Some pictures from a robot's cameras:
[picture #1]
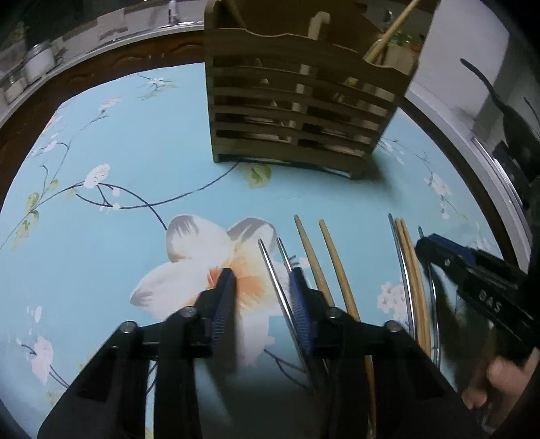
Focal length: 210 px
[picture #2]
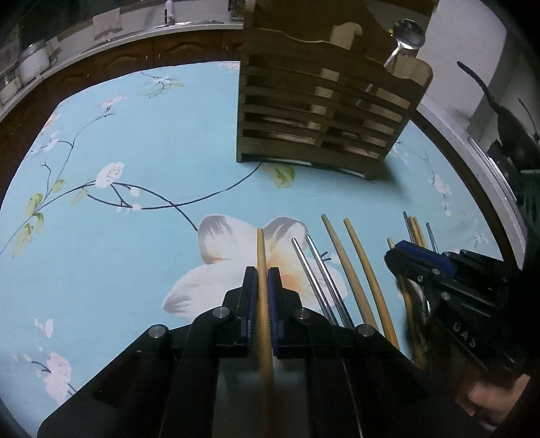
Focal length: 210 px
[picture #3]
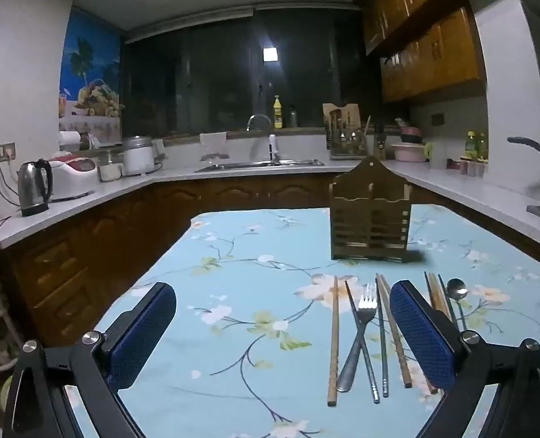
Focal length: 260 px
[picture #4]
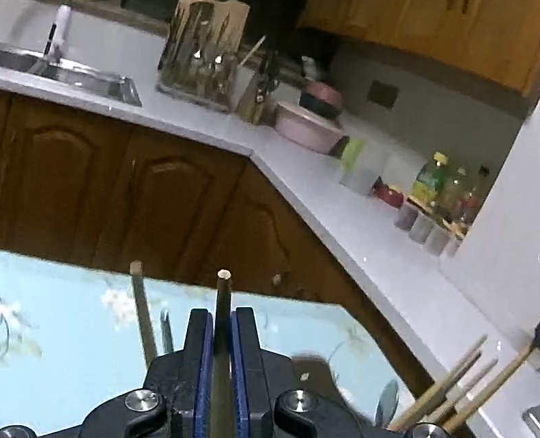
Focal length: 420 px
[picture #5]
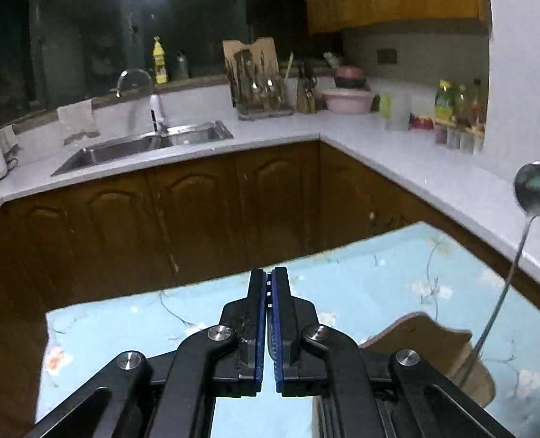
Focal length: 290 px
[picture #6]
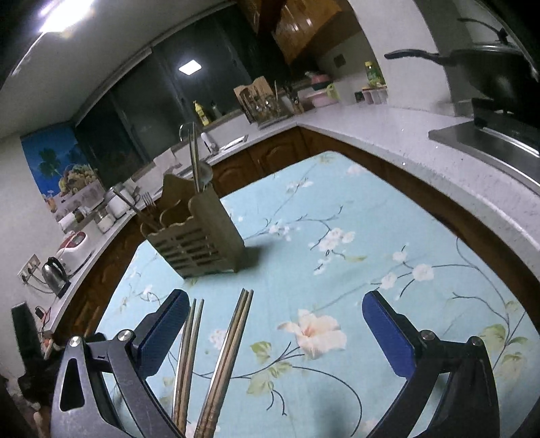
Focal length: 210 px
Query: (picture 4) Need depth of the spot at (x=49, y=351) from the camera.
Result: About 35.0 cm
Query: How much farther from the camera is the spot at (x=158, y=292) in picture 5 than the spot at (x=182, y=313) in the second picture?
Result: 36.0 cm
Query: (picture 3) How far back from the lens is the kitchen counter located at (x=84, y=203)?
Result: About 92.7 cm
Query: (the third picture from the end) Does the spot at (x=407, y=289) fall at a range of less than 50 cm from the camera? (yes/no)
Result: No
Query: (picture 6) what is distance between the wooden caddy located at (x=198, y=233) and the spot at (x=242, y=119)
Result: About 162.0 cm
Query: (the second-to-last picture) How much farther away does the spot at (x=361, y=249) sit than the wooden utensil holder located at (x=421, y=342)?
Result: About 34.6 cm
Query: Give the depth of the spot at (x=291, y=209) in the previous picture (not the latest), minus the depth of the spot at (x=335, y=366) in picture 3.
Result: 107.1 cm
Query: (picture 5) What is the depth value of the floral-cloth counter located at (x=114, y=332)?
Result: About 38.8 cm
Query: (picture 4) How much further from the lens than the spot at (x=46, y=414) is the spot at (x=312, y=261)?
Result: About 60.7 cm
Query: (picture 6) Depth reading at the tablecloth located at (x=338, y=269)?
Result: About 24.8 cm
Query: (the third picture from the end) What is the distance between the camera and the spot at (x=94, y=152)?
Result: About 108.4 cm
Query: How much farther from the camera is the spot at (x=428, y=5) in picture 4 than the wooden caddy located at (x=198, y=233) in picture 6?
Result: 77.6 cm
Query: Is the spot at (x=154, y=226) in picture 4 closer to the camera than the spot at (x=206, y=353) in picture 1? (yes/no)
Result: No
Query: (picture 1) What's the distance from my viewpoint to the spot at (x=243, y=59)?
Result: About 10.2 cm
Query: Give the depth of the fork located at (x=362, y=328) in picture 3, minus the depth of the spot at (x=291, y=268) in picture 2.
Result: 14.5 cm
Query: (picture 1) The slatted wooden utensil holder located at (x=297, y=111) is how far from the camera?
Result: About 13.6 cm
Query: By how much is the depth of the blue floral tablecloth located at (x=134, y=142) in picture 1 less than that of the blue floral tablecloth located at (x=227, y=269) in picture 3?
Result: 26.7 cm
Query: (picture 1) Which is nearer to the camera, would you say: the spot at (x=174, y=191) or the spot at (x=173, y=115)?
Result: The spot at (x=174, y=191)
